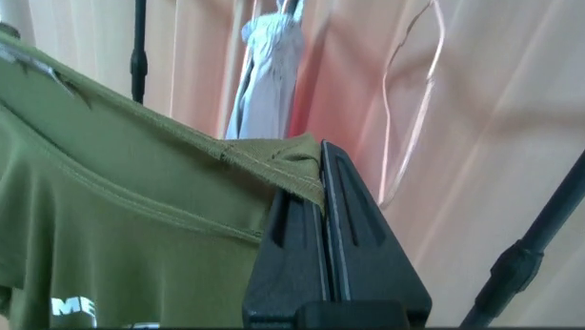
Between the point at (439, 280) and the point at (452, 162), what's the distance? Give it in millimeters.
approximately 211 millimeters
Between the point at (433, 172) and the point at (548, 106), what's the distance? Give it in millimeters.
approximately 158 millimeters
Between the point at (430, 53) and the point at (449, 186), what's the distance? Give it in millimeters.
approximately 193 millimeters
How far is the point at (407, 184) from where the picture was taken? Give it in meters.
approximately 0.489 meters
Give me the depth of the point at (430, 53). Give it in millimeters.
approximately 419 millimeters
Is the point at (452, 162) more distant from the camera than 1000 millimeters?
no
